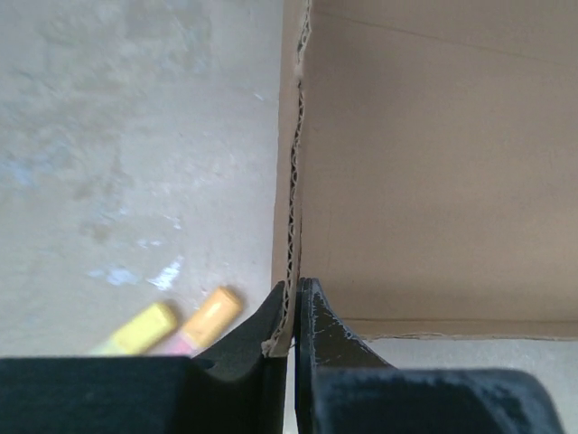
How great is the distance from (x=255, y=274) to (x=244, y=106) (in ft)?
0.444

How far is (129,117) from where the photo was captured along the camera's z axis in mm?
325

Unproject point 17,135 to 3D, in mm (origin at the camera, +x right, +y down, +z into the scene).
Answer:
(-218, -66, 330)

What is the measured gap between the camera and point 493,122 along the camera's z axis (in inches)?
9.62

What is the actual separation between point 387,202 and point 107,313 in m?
0.226

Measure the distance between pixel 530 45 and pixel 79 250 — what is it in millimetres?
368

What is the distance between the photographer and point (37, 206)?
32.0 centimetres

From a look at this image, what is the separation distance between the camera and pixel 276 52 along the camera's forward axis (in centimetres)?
32.4

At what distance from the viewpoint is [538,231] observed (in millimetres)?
239

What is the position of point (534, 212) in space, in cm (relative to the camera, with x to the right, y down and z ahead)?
(16.1, -0.3, 24.0)

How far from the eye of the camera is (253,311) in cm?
29.6

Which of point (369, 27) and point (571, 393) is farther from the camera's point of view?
point (571, 393)

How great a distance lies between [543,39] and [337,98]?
17.0cm

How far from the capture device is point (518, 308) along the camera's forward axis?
22.9 cm

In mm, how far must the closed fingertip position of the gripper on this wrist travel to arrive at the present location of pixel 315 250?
61

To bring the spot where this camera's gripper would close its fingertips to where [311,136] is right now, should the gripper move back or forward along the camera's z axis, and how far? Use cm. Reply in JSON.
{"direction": "forward", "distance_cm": 6.7}

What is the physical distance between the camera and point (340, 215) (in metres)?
0.214

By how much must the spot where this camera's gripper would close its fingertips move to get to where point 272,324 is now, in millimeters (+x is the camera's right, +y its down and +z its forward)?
(-9, 3, -45)

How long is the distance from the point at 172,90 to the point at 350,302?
22.9 cm

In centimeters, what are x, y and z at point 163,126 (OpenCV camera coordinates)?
(-10.0, -7.3, 32.2)

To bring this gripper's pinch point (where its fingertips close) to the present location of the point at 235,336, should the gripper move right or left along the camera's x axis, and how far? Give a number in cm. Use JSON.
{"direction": "left", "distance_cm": 1.7}

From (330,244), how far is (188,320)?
5.40 inches

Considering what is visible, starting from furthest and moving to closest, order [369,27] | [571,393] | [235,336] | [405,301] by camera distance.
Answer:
1. [571,393]
2. [369,27]
3. [405,301]
4. [235,336]

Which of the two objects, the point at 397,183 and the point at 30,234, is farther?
the point at 30,234

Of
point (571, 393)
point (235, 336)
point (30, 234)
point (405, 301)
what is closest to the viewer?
point (235, 336)

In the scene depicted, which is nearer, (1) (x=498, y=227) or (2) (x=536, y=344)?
(1) (x=498, y=227)

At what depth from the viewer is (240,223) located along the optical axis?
30.6cm
